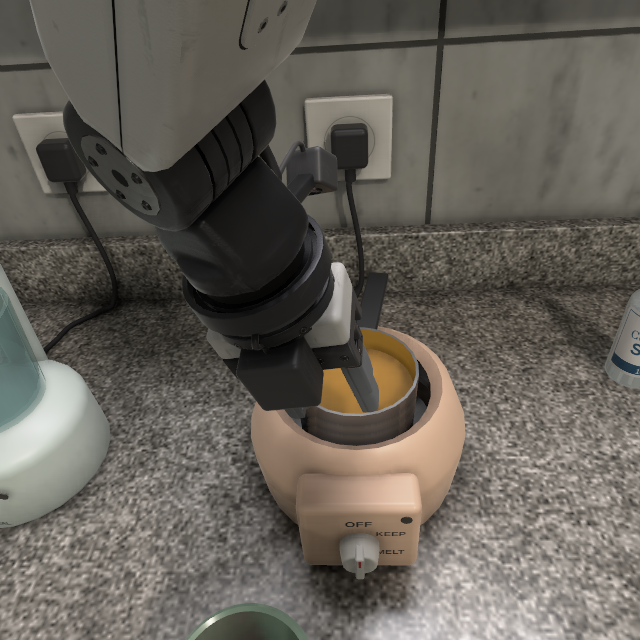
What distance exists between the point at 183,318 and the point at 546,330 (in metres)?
0.40

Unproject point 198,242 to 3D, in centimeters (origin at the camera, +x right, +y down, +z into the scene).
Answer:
(-4.7, -3.0, 20.6)

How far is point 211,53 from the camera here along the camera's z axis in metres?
0.12

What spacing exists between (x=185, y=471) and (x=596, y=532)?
32.4 centimetres

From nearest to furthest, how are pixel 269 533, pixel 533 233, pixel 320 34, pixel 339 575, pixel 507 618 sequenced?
pixel 507 618
pixel 339 575
pixel 269 533
pixel 320 34
pixel 533 233

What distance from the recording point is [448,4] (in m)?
0.46

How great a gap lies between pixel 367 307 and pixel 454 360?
0.14 meters

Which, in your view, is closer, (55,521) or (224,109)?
(224,109)

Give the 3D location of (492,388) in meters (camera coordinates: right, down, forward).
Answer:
(0.163, 0.065, 0.506)

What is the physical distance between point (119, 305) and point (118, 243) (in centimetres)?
8.3

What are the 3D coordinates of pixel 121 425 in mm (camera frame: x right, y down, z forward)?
(-185, 99, 499)

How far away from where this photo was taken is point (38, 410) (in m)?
0.42

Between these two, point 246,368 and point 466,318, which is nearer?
point 246,368

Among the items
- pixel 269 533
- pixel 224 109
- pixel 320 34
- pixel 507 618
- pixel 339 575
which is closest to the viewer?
pixel 224 109

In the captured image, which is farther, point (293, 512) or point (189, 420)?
point (189, 420)

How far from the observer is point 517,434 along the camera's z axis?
0.46m

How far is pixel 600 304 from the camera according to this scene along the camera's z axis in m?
0.59

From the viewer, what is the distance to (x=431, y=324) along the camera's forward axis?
58.4 centimetres

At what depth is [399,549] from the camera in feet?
1.18

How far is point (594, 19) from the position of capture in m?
0.46

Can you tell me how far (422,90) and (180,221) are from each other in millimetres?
397

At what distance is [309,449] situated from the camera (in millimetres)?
357

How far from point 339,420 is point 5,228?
1.600ft
